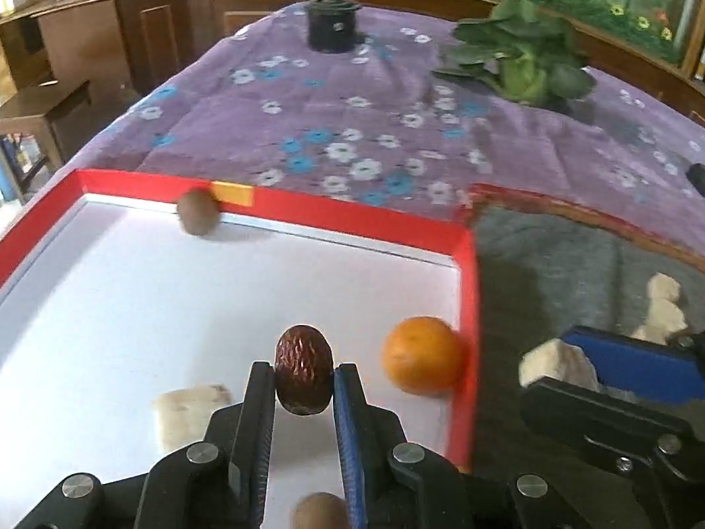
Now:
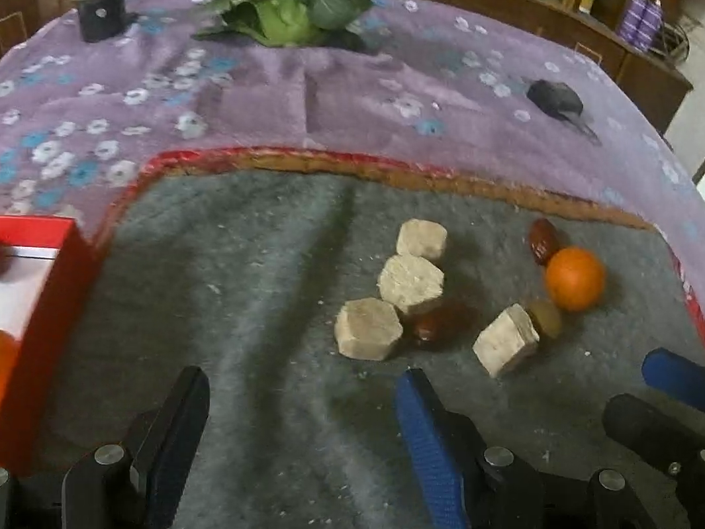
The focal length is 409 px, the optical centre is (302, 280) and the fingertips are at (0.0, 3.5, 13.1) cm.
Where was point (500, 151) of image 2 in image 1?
[686, 226]
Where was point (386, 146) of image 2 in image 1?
[624, 212]
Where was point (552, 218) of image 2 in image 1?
out of view
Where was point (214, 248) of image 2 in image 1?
[547, 274]
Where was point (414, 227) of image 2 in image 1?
[661, 279]
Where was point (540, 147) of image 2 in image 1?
out of view
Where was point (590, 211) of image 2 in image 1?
out of view
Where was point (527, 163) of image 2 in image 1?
[701, 237]
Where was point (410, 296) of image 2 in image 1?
[670, 326]
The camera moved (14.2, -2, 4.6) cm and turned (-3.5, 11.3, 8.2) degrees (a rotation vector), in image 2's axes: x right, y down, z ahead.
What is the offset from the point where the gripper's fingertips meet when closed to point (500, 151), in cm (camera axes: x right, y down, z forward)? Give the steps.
Match in image 1: (686, 226)
Lens distortion: too large to triangulate
Depth ≈ 25.7 cm
Right of the camera ≈ 14.2 cm
Down from the camera ≈ -9.2 cm
Offset = (right, down, depth) - fingertips = (14.2, -9.2, 25.7) - (0.0, 3.5, 13.1) = (14.2, -12.7, 12.6) cm
Is that point where the fingertips would close? no
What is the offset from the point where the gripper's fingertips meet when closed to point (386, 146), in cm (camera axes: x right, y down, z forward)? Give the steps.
Match in image 1: (624, 212)
Lens distortion: too large to triangulate
Depth ≈ 24.5 cm
Right of the camera ≈ 5.4 cm
Down from the camera ≈ -8.5 cm
Offset = (right, down, depth) - fingertips = (5.4, -8.5, 24.5) - (0.0, 3.5, 13.1) = (5.4, -12.0, 11.4) cm
Is that point where the fingertips would close? no
